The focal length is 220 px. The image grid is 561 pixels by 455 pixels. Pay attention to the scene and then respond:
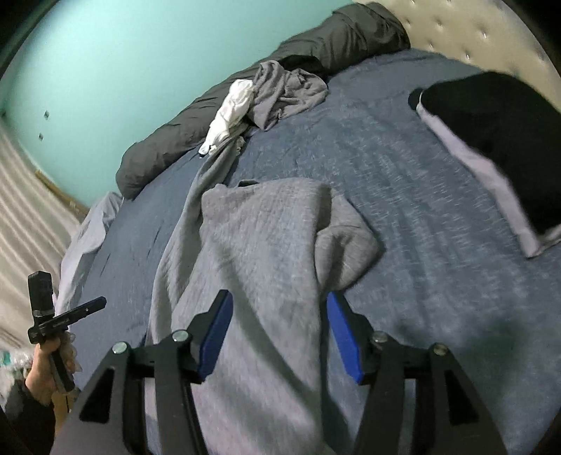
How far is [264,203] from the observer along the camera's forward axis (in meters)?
0.308

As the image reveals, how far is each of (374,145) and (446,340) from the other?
1.083ft

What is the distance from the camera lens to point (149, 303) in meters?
0.421

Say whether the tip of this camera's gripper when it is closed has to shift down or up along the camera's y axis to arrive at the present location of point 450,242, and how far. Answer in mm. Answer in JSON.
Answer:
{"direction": "up", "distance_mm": 34}

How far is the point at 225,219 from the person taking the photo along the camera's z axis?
36.1 centimetres

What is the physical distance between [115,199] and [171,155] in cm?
73.2

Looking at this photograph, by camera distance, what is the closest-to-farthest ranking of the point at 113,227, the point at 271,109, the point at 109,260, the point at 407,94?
the point at 407,94 < the point at 271,109 < the point at 109,260 < the point at 113,227

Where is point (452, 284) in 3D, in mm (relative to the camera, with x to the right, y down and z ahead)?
(168, 43, 156)

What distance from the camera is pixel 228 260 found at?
29.4 cm

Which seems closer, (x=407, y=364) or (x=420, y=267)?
(x=407, y=364)

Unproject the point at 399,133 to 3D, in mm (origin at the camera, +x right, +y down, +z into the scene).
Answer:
(219, -196, 314)

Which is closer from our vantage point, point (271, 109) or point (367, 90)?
point (367, 90)

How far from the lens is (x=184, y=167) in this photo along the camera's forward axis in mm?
823

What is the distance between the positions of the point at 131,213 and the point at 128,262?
0.456m

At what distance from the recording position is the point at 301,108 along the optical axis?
57.3 centimetres

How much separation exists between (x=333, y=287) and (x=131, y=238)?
2.739 feet

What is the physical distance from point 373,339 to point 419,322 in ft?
0.429

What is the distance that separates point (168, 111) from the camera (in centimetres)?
98.4

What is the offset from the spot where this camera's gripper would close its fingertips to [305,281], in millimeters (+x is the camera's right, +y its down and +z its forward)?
(25, 6, 84)

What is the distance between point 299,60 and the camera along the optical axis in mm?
590

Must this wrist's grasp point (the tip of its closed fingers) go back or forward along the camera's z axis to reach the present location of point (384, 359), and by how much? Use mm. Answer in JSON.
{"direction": "back", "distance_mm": 67}

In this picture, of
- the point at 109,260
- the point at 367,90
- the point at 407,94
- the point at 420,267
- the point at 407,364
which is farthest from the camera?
the point at 109,260

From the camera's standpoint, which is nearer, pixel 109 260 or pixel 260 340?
pixel 260 340

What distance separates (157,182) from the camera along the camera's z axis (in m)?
0.935

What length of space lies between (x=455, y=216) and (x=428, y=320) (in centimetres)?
12.6

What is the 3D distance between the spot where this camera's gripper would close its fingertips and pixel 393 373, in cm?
8.4

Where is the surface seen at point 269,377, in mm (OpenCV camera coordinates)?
(-11, 133, 179)
